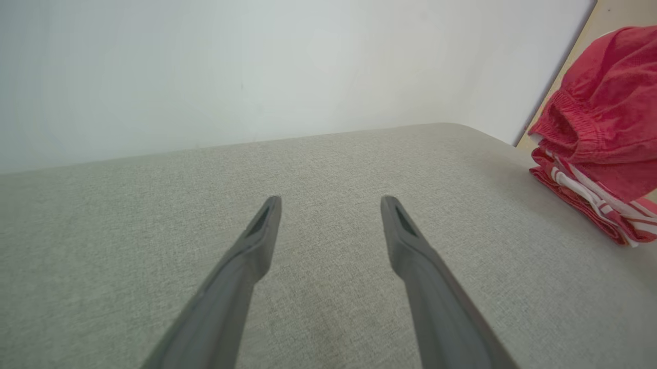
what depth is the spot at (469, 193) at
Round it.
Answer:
about 11in
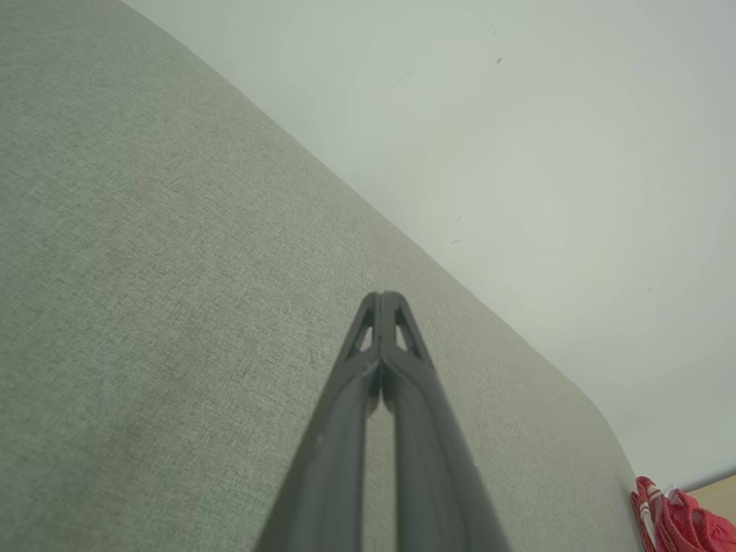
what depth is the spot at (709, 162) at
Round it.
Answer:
about 22in
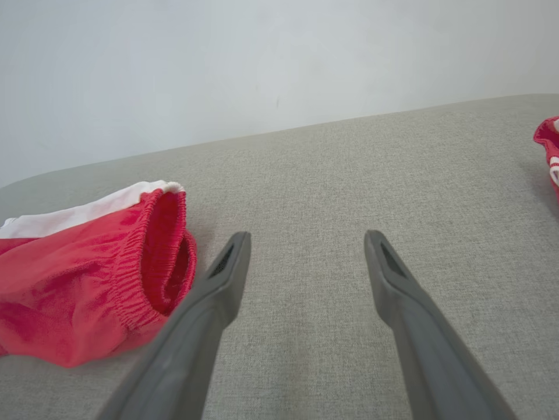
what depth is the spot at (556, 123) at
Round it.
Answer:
about 7in
